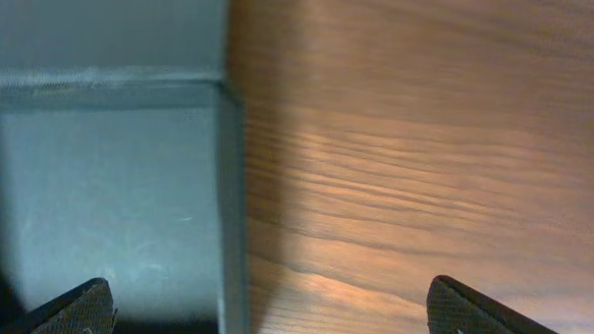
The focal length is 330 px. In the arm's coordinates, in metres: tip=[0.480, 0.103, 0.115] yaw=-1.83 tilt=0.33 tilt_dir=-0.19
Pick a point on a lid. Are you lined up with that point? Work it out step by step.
Lid: pixel (34, 42)
Where the gripper would land: (270, 214)
Gap right in the picture ≈ -0.097 m
Gap up in the picture ≈ 0.088 m
Picture right, in the arm's axes = (cos(yaw), sin(yaw)) = (cos(-1.83), sin(-1.83)) = (-0.256, -0.967)
Picture up, in the arm's axes = (-sin(yaw), cos(yaw)) = (0.967, -0.256)
Move = gap right · picture right + gap up · picture up = -0.097 · (-0.256, -0.967) + 0.088 · (0.967, -0.256) = (0.110, 0.071) m
New position = tip + move = (0.480, 0.103) + (0.110, 0.071) = (0.590, 0.174) m
Length of the move = √(0.110² + 0.071²) = 0.131 m
Lined up (within 0.02 m)? 0.131 ≥ 0.02, so no
